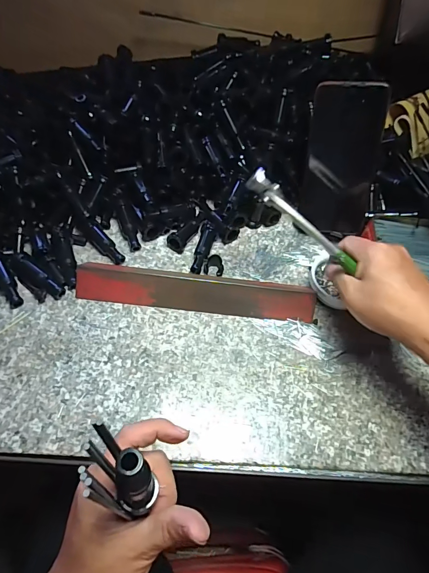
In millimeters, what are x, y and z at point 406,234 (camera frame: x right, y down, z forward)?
(238, -64, 451)

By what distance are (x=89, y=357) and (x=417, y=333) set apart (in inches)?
11.64

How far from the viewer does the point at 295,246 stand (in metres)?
0.474

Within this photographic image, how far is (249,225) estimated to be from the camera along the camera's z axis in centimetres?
48.5

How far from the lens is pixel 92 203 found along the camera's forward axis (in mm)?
451

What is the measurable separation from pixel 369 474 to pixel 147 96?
550 millimetres

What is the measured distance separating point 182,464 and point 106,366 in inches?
4.63

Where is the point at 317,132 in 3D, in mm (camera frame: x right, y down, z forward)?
(171, -255, 603)

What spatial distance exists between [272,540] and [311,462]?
71.8cm

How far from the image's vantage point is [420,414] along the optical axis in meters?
0.362

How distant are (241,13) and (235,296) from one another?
0.488m

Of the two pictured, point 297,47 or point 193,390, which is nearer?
point 193,390

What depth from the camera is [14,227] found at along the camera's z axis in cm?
42.5

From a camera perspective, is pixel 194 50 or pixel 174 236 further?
pixel 194 50

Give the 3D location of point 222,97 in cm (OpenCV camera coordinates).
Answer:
(1.1, -24.8, 47.9)

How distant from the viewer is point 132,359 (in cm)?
36.6

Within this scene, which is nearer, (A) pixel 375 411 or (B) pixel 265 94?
(A) pixel 375 411

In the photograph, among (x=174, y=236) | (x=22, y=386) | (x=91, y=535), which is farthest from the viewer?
(x=174, y=236)

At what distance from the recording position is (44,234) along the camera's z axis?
431 mm

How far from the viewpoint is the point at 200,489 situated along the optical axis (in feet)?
2.972

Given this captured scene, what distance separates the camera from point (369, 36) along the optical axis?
57.6 centimetres

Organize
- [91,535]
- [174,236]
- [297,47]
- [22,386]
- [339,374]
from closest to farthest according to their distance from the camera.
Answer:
[91,535]
[22,386]
[339,374]
[174,236]
[297,47]

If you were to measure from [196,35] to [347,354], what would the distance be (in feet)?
1.724
